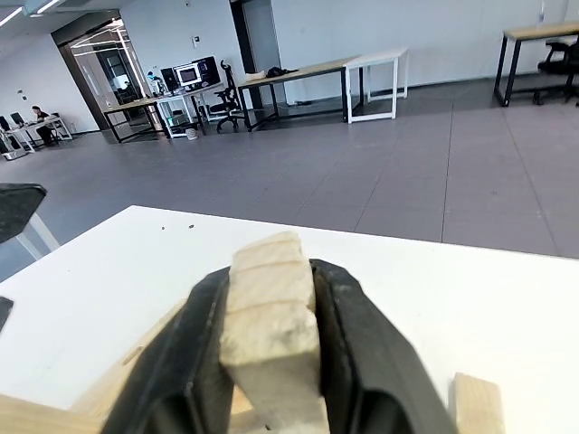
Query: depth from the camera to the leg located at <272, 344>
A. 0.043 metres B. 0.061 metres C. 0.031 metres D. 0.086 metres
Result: B
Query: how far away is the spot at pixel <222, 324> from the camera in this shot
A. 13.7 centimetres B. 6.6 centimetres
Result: B
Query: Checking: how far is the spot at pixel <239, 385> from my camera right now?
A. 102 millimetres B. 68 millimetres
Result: B
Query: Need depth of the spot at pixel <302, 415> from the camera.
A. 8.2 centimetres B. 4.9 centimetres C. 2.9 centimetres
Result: A
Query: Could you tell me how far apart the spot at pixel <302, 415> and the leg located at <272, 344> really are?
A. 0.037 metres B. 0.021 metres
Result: A
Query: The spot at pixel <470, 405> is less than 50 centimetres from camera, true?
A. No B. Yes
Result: B
